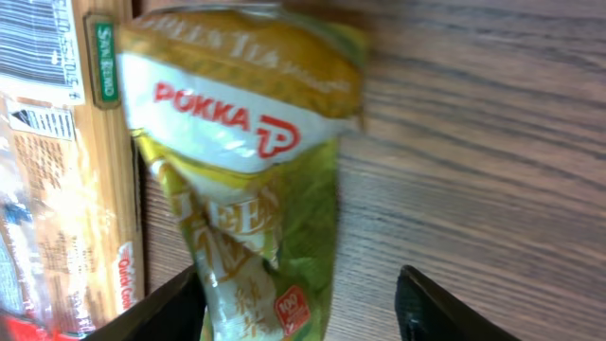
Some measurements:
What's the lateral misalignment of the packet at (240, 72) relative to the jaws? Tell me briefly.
0.014 metres left, approximately.
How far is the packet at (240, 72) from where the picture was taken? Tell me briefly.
The depth is 0.075 metres.
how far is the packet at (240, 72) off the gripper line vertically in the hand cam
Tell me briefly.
Jog 0.061 metres up.
